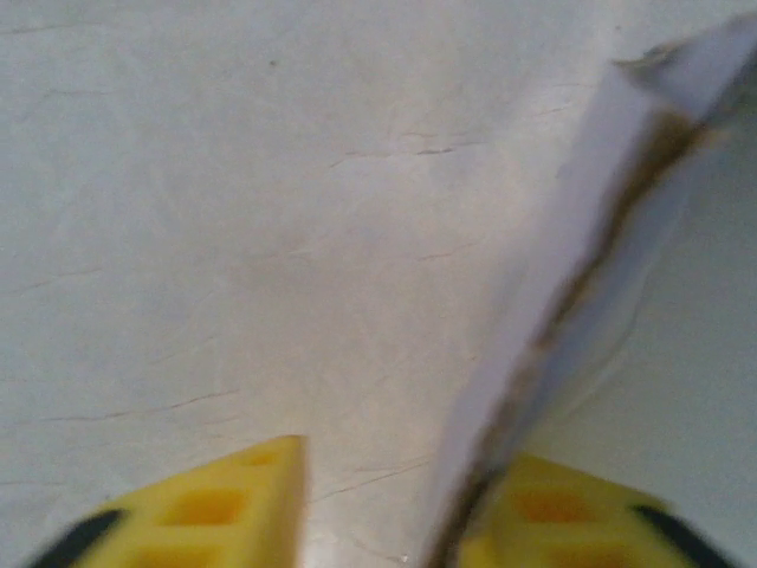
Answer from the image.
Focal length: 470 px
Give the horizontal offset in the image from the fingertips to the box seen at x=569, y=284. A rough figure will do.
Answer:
5 cm right.
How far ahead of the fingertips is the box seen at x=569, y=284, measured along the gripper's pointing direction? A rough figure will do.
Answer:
Approx. 4 cm.
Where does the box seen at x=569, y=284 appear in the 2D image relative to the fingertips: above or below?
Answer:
Above.
